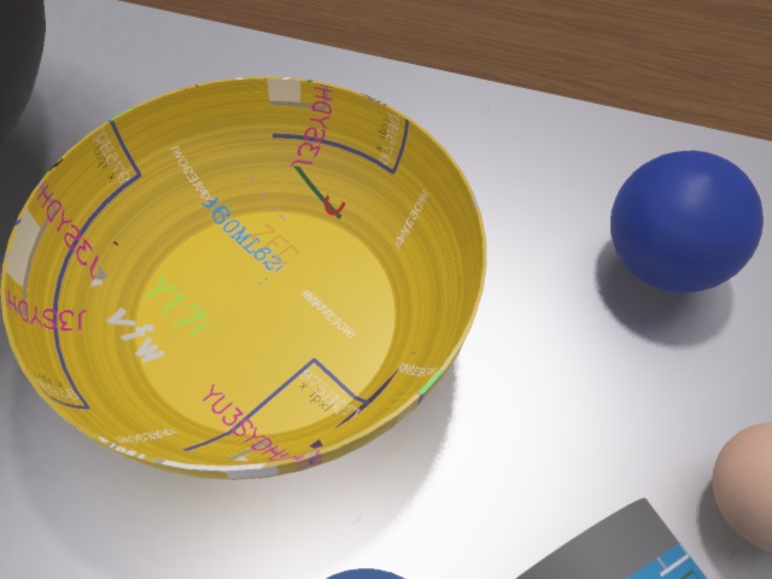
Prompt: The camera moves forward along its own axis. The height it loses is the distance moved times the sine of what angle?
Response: About 57 deg.

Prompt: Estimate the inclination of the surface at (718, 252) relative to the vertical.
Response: About 27 deg.

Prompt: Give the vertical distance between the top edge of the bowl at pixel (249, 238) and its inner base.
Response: About 5.0 centimetres.

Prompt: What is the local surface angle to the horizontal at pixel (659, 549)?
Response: About 30 deg.

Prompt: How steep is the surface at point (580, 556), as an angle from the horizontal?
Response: About 13 deg.

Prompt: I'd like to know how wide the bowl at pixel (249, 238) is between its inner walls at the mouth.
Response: About 16.2 centimetres.

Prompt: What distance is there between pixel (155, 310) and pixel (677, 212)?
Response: About 20.5 centimetres.

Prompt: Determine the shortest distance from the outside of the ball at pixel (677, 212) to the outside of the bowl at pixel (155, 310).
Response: About 6.2 centimetres.

